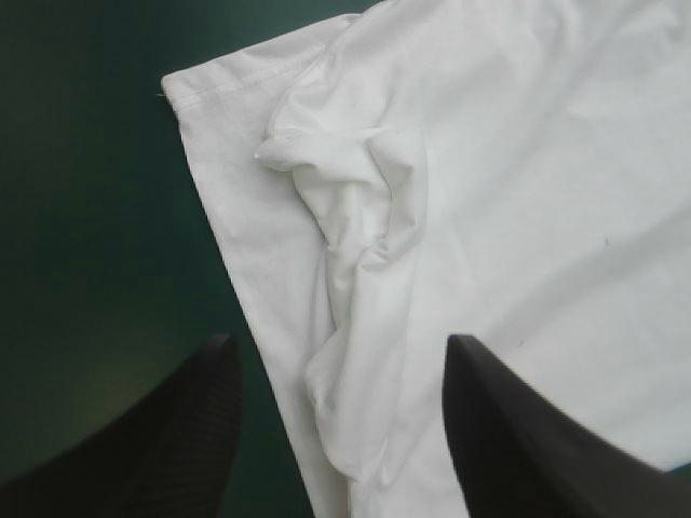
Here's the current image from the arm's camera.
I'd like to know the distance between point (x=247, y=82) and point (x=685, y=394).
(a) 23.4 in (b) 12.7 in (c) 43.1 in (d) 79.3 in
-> b
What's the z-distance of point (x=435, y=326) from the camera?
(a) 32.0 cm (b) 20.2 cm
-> a
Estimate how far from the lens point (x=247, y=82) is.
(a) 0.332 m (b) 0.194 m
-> a
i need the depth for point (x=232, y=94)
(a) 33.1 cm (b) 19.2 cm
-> a
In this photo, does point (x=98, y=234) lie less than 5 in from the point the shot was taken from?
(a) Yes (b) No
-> b
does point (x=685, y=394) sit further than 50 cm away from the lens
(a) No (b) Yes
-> a
